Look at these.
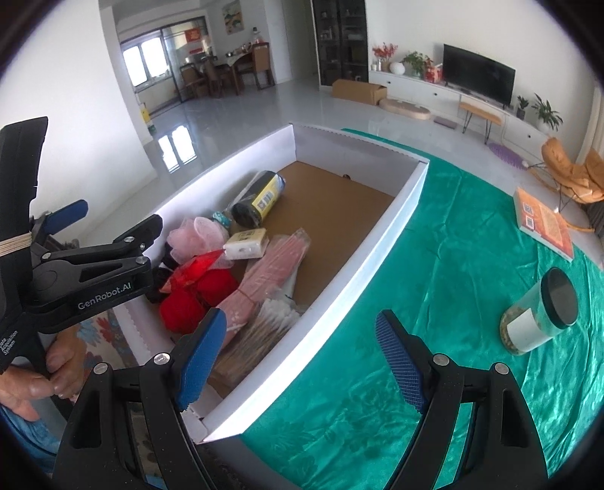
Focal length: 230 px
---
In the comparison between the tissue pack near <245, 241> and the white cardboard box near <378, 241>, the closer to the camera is the white cardboard box.
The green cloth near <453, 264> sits 30.6 cm from the camera.
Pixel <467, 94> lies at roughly 159.2 cm from the camera.
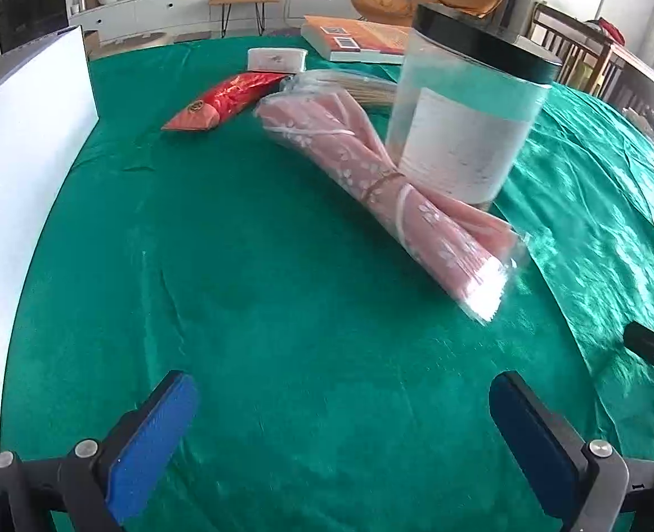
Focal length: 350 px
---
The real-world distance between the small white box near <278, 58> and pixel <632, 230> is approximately 35.2 cm.
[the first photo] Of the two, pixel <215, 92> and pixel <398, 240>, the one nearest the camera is pixel <398, 240>.
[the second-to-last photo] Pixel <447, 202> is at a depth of 39.4 cm.
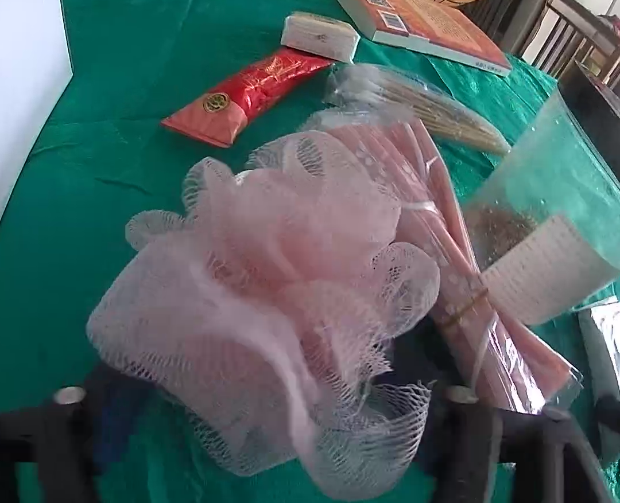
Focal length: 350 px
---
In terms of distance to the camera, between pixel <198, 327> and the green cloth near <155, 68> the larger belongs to the green cloth near <155, 68>.
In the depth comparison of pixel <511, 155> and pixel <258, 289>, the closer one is pixel <258, 289>.
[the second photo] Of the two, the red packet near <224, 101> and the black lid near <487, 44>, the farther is the red packet.
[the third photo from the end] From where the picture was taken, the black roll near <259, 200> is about 35.5 cm away.
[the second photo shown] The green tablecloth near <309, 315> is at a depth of 14.0 cm.
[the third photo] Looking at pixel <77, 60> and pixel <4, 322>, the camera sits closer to pixel <4, 322>.
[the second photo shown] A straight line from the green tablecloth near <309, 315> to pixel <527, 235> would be 14.5 cm long.
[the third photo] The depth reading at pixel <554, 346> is 15.8 cm.
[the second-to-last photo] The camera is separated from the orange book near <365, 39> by 36.7 cm.
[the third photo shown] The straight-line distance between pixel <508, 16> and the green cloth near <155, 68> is 260.9 cm.
